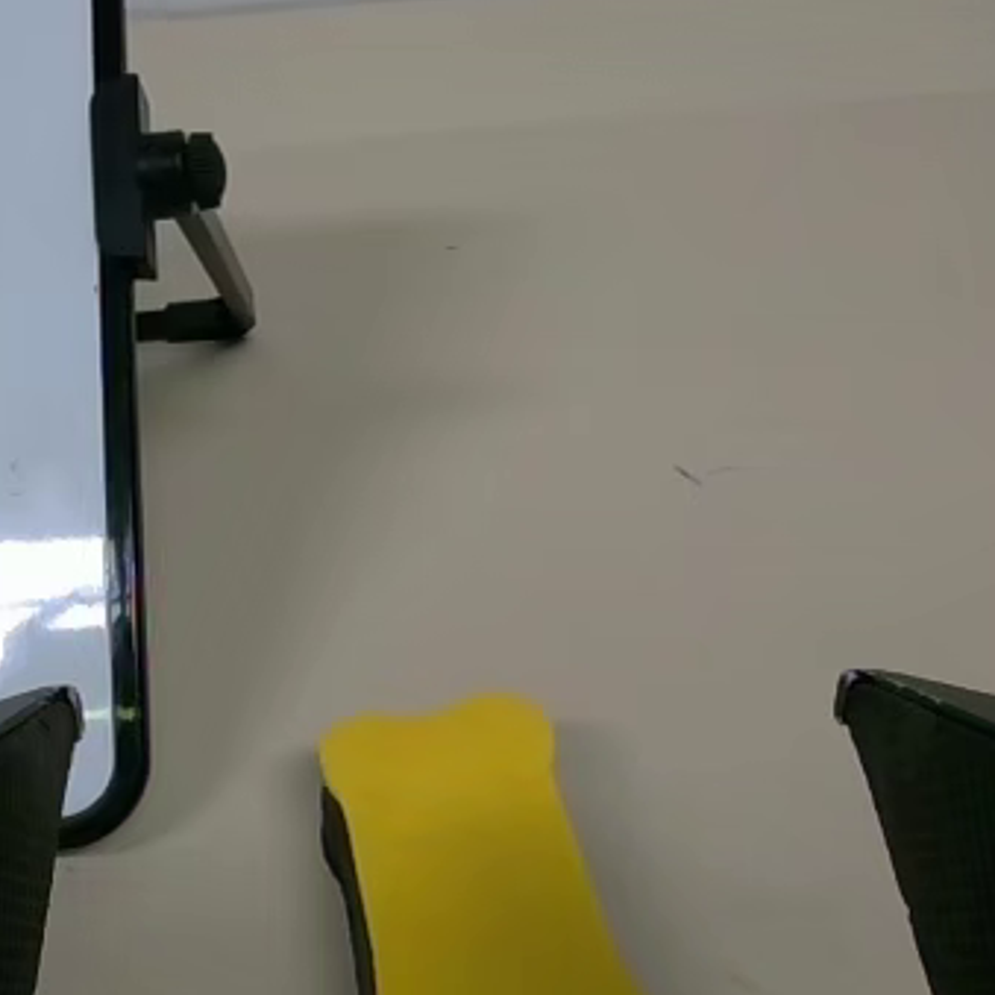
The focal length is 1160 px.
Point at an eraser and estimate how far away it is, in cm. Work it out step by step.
Position in the image: (488, 931)
Edges: (357, 965), (609, 925)
Span in the image = sqrt((609 - 357)^2 + (965 - 925)^2) = 255 px
Physical span ≈ 3.4 cm
Distance from the camera = focal length * physical span / span in the image = 1160 * 3.4 / 255 = 15.5 cm
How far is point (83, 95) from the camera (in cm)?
20.6
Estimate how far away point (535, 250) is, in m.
0.32
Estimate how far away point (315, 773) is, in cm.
19.8
